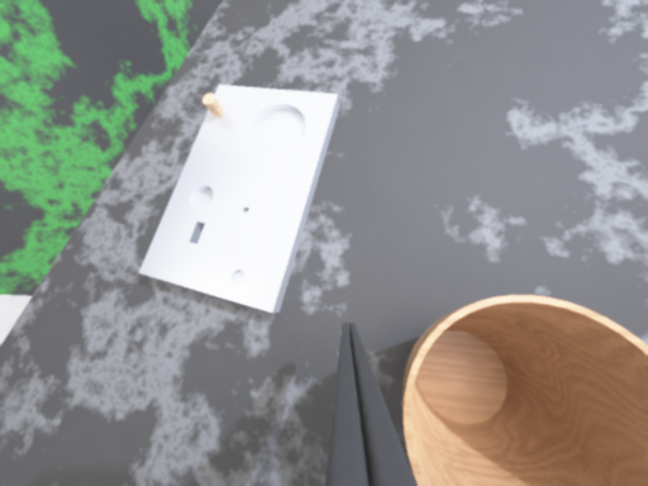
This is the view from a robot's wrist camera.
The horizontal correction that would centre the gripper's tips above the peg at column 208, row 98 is 220 millimetres.
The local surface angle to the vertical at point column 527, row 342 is 14 deg.
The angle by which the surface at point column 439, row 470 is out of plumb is 11 deg.
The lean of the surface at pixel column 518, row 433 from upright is 15 deg.
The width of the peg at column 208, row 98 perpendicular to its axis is 12 millimetres.
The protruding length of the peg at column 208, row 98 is 16 millimetres.
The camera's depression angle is 72 deg.
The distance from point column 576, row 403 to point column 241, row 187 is 237 millimetres.
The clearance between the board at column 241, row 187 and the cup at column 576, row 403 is 93 millimetres.
